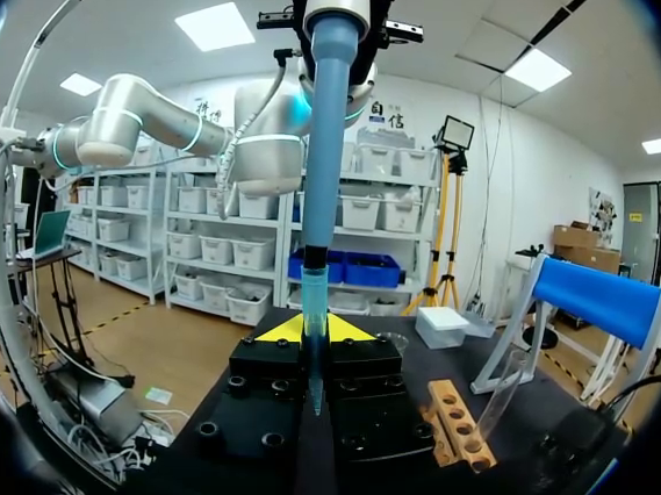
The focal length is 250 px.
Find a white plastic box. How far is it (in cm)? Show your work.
Location: (254, 255)
Endpoints: (253, 240), (254, 268)
Span in the image = sqrt((254 - 253)^2 + (268 - 240)^2) = 28 px
Actual span: about 23.1 cm
Distance = focal length * actual span / span in the image = 250 * 23.1 / 28 = 206.2 cm
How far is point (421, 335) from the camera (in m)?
0.566
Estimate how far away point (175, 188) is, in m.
2.340
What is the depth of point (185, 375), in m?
1.160
